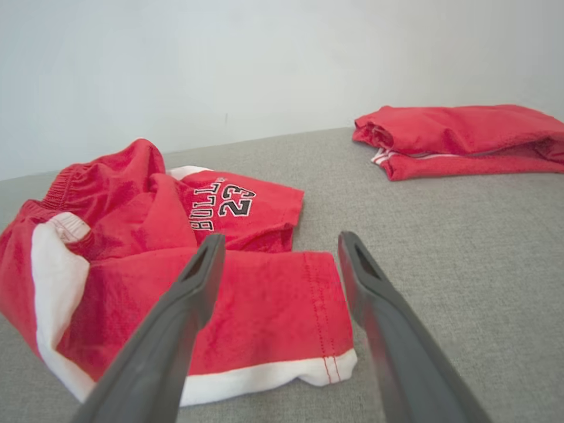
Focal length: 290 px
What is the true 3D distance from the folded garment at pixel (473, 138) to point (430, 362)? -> 28.7 centimeters
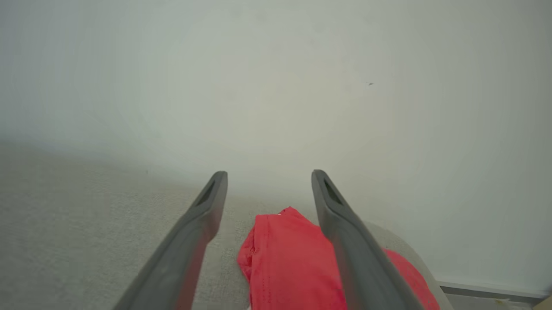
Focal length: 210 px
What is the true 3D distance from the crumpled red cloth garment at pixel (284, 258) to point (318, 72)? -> 29.8 centimeters
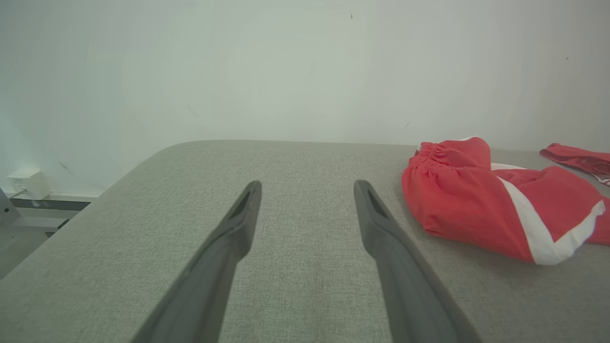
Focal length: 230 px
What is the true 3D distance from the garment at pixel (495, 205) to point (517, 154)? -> 38.0 centimeters
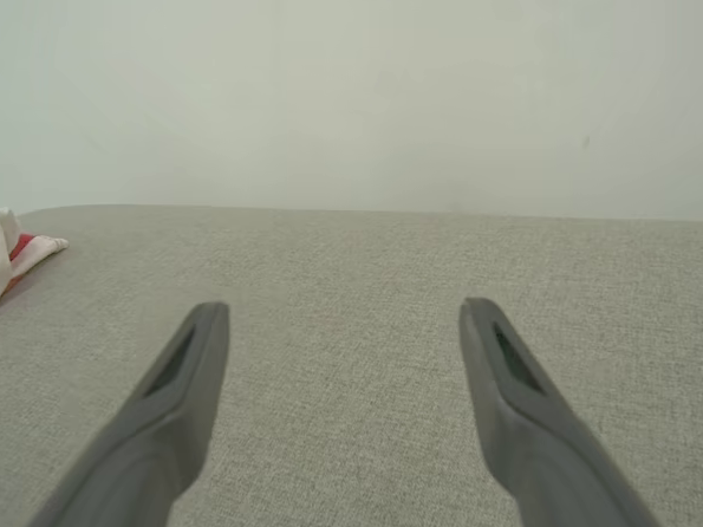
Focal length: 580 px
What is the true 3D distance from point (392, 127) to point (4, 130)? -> 56.4 centimeters
